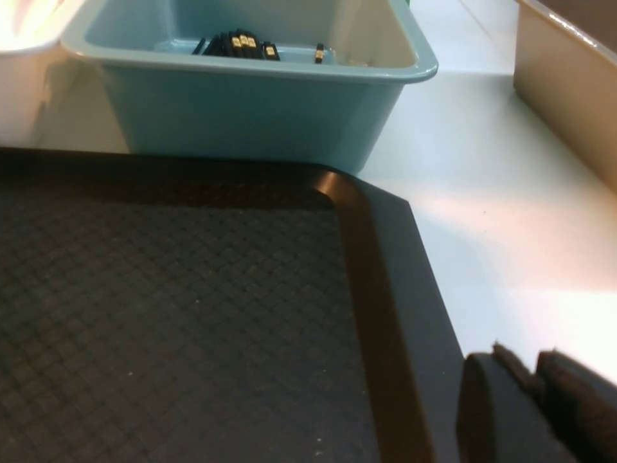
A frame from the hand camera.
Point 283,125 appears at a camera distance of 38cm.
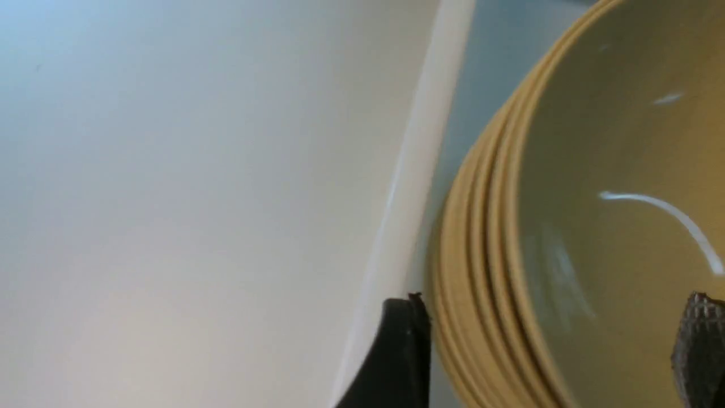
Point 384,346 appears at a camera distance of 10cm.
